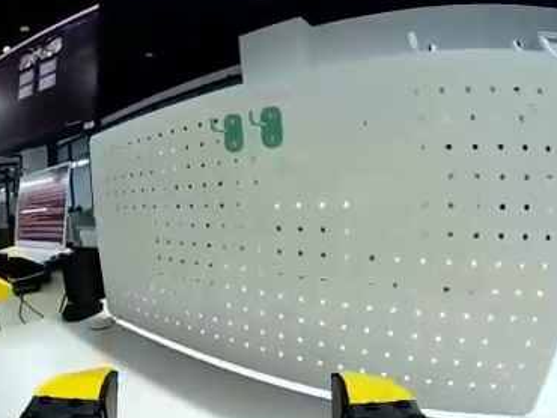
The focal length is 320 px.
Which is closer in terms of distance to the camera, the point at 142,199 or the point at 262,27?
the point at 142,199

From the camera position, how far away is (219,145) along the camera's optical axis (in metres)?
0.374

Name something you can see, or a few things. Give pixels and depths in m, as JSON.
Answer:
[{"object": "mounting plate", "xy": [351, 232], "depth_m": 0.308}, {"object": "desk", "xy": [170, 412], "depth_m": 0.299}]

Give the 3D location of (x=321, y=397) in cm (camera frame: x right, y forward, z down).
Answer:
(6.1, 33.4, 22.4)

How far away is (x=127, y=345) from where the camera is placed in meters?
0.455

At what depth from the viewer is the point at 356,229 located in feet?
1.003

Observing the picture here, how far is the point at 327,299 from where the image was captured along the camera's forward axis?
0.327 meters

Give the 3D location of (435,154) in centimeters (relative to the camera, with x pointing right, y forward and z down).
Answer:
(14.4, 26.1, -5.0)

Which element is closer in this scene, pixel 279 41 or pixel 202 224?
pixel 202 224

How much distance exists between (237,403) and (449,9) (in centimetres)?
320.4

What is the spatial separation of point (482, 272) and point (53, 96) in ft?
2.997

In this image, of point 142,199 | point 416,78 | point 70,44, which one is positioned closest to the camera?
point 416,78

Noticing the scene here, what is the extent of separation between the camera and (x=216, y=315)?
40.6cm

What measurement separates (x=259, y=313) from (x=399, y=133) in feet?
0.840

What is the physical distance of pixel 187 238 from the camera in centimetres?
41.6

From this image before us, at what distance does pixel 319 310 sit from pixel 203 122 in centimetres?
26.2

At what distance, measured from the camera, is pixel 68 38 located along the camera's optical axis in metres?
0.613

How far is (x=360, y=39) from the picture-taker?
2622 millimetres
